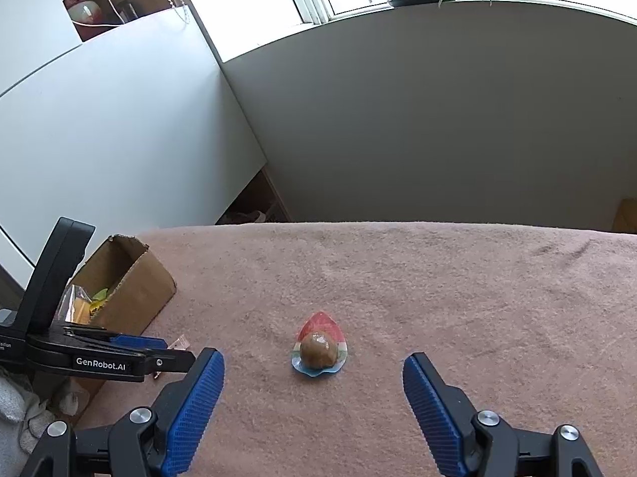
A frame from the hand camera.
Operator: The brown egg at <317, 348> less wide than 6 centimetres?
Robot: yes
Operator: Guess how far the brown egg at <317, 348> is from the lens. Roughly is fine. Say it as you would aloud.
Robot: twenty centimetres
